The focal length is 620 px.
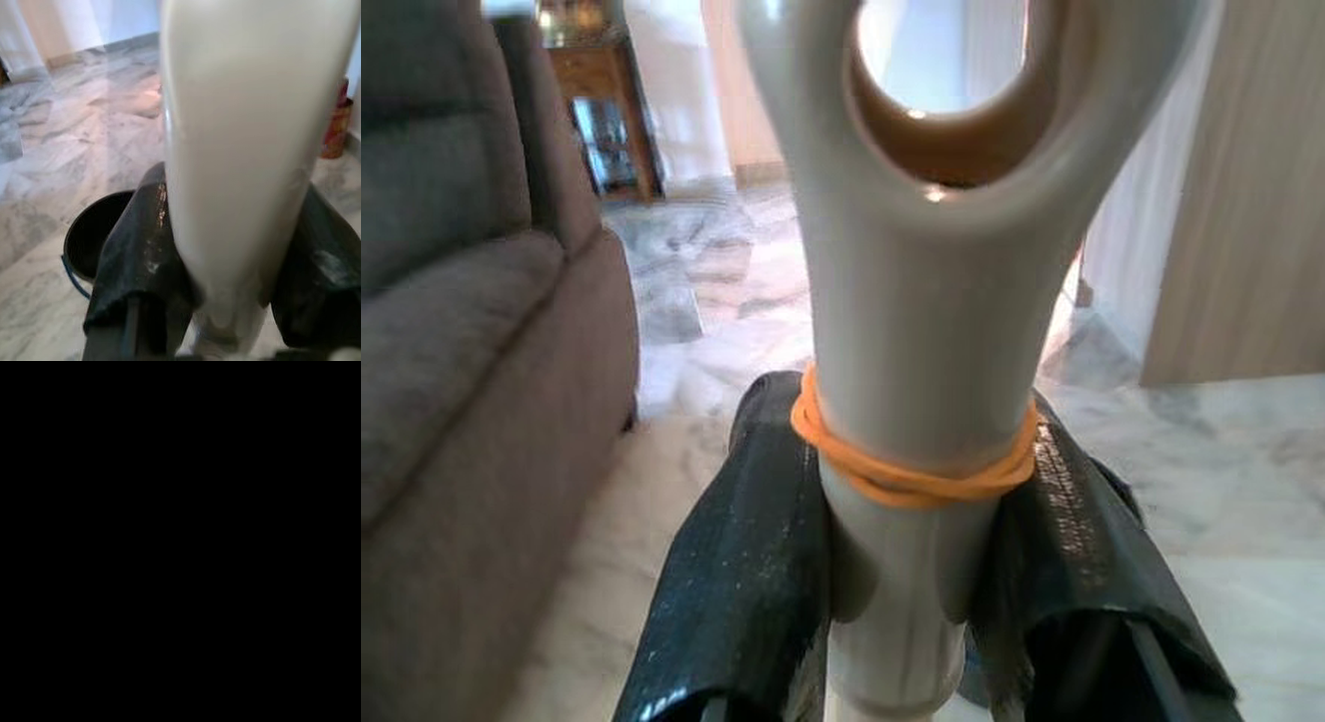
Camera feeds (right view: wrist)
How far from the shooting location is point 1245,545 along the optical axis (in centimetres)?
98.1

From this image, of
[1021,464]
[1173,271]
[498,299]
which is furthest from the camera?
[1173,271]

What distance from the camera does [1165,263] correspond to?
47.27 inches

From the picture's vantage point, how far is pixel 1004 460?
60 mm

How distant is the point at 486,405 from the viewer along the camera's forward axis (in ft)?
2.715

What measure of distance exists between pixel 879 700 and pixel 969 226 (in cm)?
7.1

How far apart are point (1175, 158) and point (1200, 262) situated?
0.685ft

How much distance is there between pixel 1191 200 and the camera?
1125 mm

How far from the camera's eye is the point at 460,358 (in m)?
0.819

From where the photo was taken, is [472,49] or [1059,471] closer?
[1059,471]

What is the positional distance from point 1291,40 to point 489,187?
1264 millimetres

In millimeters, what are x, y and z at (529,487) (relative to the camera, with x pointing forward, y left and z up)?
(860, 448, -181)

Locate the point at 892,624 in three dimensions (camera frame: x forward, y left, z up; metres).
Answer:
(0.076, -0.005, -0.033)

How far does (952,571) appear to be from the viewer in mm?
69

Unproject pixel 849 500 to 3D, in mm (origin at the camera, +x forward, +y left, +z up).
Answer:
(65, 0, -15)

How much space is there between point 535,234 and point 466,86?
0.221 m

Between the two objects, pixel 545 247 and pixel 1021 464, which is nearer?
pixel 1021 464

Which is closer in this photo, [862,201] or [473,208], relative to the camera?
[862,201]

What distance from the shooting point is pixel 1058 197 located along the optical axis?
0.219 ft

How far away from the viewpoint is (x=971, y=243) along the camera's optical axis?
0.062 metres

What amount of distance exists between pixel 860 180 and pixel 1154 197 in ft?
4.403

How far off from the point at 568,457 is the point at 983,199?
100.2 centimetres

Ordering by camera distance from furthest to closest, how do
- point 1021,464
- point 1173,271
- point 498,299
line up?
point 1173,271
point 498,299
point 1021,464
